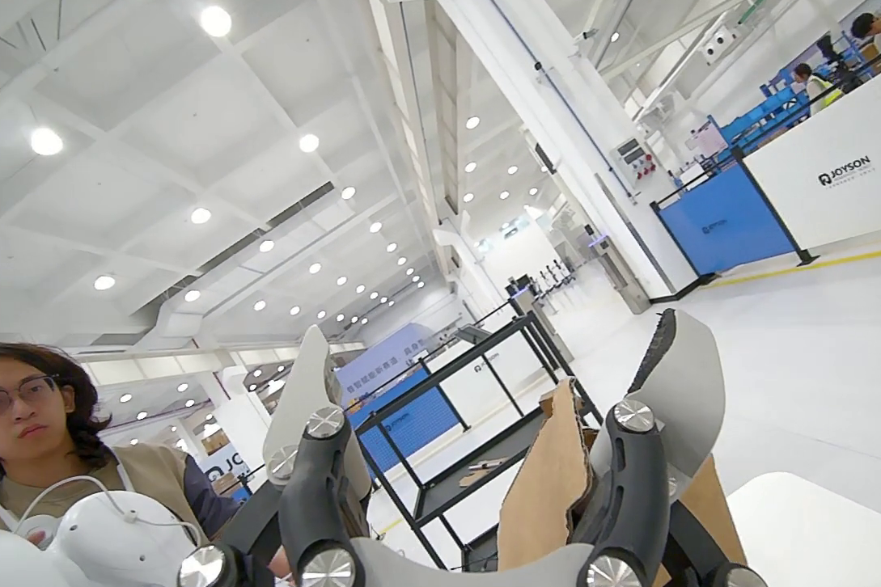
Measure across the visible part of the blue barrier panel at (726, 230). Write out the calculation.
Actual size ≈ 86.7 cm
Endpoints: (698, 186), (748, 263)
Apparent size = √((748 - 698)² + (263 - 186)²) = 92 px
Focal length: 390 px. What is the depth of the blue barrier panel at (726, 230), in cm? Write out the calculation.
Distance from the camera = focal length × actual size / apparent size = 390 × 86.7 / 92 = 367.5 cm
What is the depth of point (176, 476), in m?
0.706
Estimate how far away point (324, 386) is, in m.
0.106
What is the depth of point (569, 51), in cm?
319.0
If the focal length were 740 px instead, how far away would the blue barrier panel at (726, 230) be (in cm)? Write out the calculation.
Distance from the camera = focal length × actual size / apparent size = 740 × 86.7 / 92 = 697.4 cm
